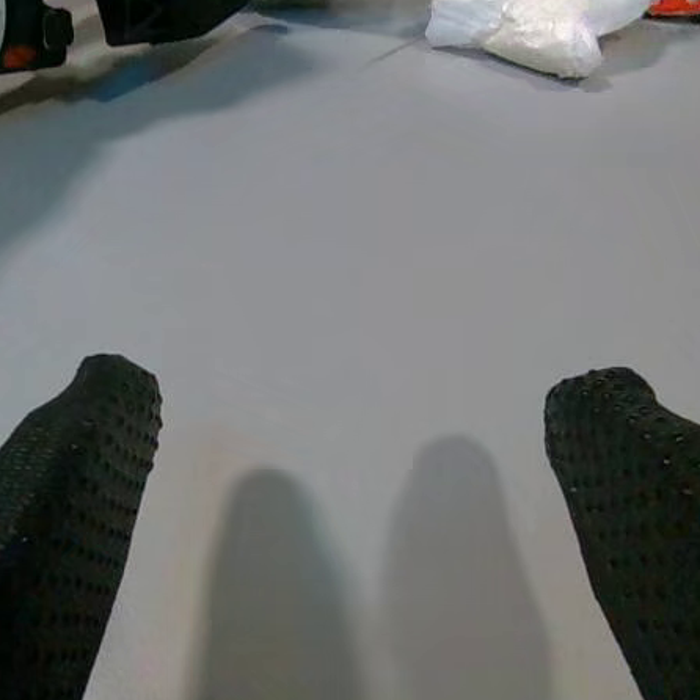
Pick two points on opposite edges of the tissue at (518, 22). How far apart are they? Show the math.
True span ≈ 6.9 cm
Opposite edges: (429, 22), (630, 22)
Apparent span = 630 − 429 = 201 px
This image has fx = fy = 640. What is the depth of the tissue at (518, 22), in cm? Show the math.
Distance from the camera = focal length × true span ÷ apparent span = 640 × 6.9 ÷ 201 = 22.0 cm
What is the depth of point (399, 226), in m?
0.17
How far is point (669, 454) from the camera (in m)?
0.07
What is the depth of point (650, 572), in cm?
7.1
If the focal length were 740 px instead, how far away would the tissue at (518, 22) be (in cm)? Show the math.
Distance from the camera = focal length × true span ÷ apparent span = 740 × 6.9 ÷ 201 = 25.4 cm
